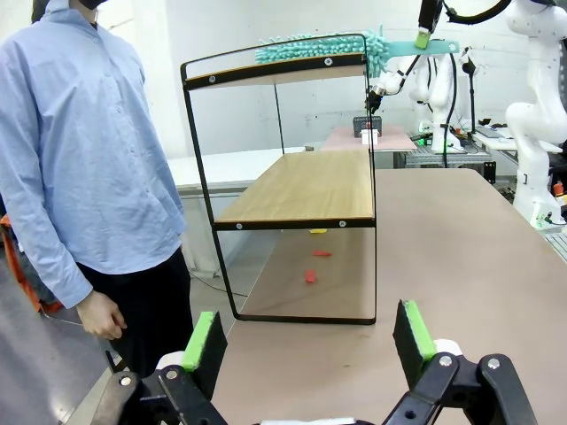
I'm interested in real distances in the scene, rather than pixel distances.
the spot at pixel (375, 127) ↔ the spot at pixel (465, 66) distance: 0.88 meters
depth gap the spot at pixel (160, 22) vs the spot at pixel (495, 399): 1.50 meters
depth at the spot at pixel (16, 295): 2.07 meters
